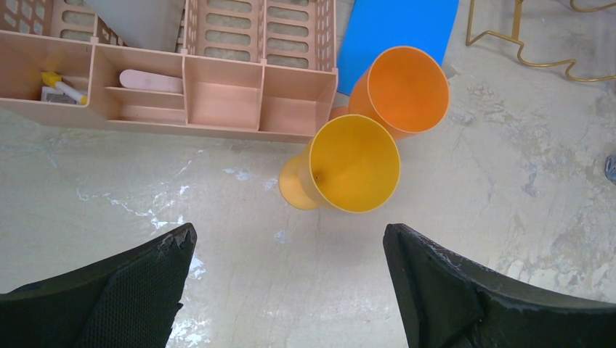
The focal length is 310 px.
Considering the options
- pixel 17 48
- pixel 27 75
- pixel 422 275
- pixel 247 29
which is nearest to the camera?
pixel 422 275

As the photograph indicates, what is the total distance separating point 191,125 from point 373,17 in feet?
1.01

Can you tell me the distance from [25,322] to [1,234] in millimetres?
389

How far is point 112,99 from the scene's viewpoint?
0.33 meters

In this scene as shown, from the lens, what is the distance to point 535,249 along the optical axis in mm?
501

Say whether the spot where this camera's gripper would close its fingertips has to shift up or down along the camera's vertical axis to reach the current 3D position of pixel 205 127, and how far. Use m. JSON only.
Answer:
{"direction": "up", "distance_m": 0.080}

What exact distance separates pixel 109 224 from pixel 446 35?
1.767ft

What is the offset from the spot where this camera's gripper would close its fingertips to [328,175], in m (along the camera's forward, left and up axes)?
(0.215, -0.026, 0.027)

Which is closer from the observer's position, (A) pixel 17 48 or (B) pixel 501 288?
(B) pixel 501 288

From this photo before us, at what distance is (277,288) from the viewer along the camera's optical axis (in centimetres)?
39.5

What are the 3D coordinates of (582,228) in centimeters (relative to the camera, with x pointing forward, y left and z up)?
(53.0, -46.4, -8.9)

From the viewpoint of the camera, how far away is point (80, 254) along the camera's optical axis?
0.35m

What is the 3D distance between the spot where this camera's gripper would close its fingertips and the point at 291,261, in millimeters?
269

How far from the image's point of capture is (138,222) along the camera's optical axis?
0.36 m

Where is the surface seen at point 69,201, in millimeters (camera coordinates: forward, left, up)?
(349, 275, -28)

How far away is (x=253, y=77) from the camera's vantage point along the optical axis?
1.173 ft

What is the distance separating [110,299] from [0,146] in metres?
0.39

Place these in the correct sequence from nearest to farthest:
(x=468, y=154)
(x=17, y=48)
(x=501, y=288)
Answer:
1. (x=501, y=288)
2. (x=17, y=48)
3. (x=468, y=154)

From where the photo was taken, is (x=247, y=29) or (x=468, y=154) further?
(x=468, y=154)

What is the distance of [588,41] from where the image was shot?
1.914ft

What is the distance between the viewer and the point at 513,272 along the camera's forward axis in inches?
19.10

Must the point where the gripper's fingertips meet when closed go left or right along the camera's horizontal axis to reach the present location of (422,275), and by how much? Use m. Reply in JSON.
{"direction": "right", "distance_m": 0.048}

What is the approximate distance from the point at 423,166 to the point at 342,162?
0.18 meters

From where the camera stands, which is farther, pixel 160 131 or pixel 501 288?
pixel 160 131

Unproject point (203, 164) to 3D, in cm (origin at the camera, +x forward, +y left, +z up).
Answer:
(38.9, 13.7, 1.5)

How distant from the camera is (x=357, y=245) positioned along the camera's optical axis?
0.43 meters

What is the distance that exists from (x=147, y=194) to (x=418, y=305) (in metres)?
0.35
